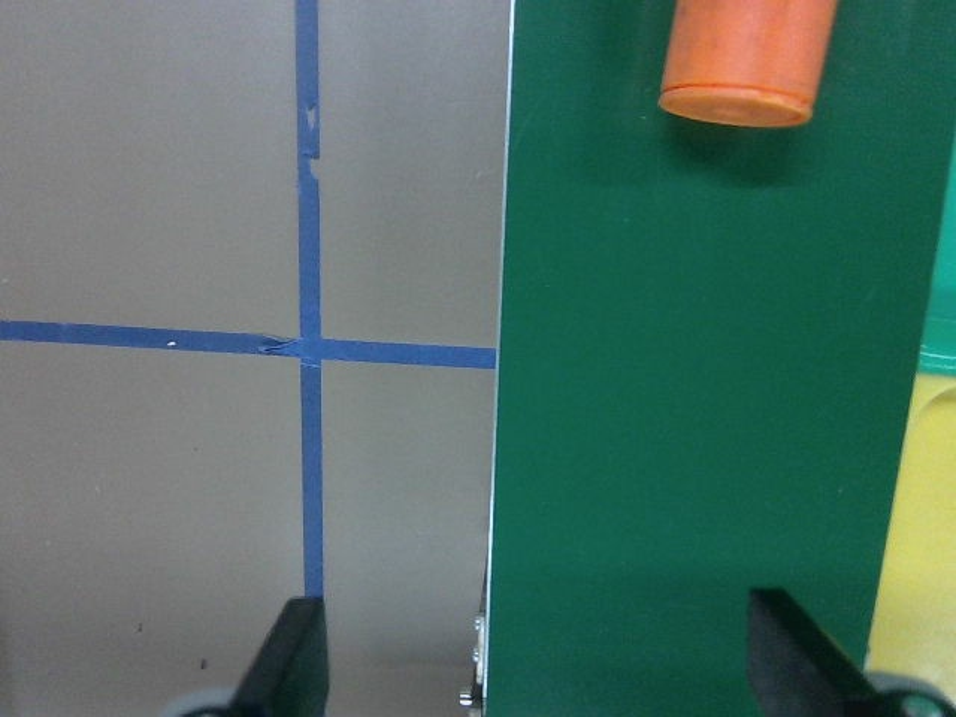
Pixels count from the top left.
Operator: What horizontal-and-vertical displacement aligns the gripper with the plain orange cylinder (m)?
Robot: right: 0.06, then up: 0.14
Operator: How far in front of the tool tip does the plain orange cylinder sit along the tool axis, ignoring sideways offset (m)?
Robot: 0.05
